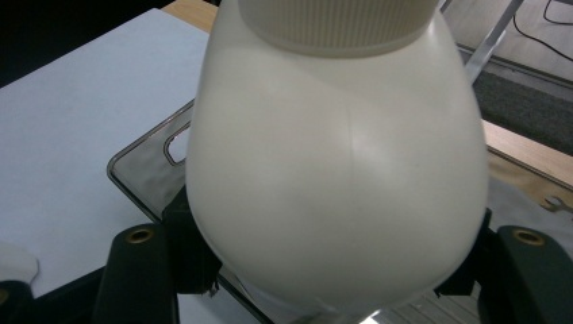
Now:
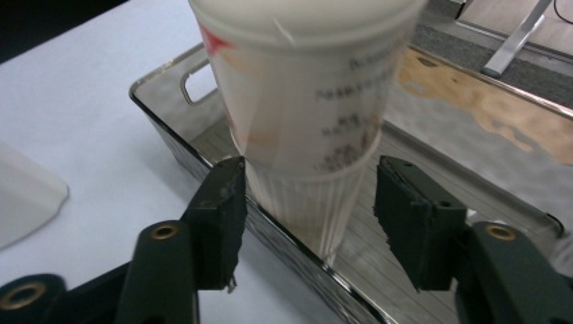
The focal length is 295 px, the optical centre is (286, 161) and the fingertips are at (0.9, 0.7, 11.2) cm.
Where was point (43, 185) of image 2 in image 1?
[9, 268]
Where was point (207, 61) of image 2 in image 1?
[190, 124]
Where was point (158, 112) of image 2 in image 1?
[137, 182]
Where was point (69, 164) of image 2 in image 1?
[38, 232]
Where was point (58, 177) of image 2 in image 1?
[27, 252]
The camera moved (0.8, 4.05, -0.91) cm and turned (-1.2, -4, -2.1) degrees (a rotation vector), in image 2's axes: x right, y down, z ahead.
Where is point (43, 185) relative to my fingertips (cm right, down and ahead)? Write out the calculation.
In image 1: (9, 268)
Lens distortion: small
With the camera's turn undone = (9, 268) rotated by (1.2, 4, 2.1) degrees = (44, 246)
Disparity in y = 246 - 185 = 61 px
Pixels from centre = 246 - 161 = 85 px
Depth = (focal length * move down - pixels from centre * move ahead) / disparity = (295 * 4.05 - 85 * (-0.91)) / 61 = (1194.75 - (-77.35)) / 61 = 1272.1 / 61 = 20.9 cm
Right of the camera ≈ -17.4 cm
Down from the camera ≈ 1.7 cm
Offset = (right, down, depth) - fingertips = (-17.4, 1.7, 20.9) - (0.9, 0.7, 11.2) = (-18.3, 1.0, 9.7) cm
Would closing now pinch that exact spot? no
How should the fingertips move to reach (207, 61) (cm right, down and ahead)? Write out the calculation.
In image 1: (190, 124)
Lens distortion: small
With the camera's turn undone = (190, 124) rotated by (1.2, 4, 2.1) degrees = (214, 115)
Disparity in y = 115 - 61 = 54 px
Pixels from centre = 115 - 161 = -46 px
Depth = (focal length * move down - pixels from centre * move ahead) / disparity = (295 * 4.05 - (-46) * (-0.91)) / 54 = (1194.75 - 41.86) / 54 = 1152.89 / 54 = 21.3 cm
Right of the camera = (x - centre x) * depth / focal length = (207 - 286) * 21.3 / 295 = -5.7 cm
Down from the camera = (y - centre y) * depth / focal length = (61 - 161) * 21.3 / 295 = -7.2 cm
Offset = (right, down, depth) - fingertips = (-5.7, -7.2, 21.3) - (0.9, 0.7, 11.2) = (-6.6, -7.9, 10.1) cm
Would closing now pinch that exact spot? no
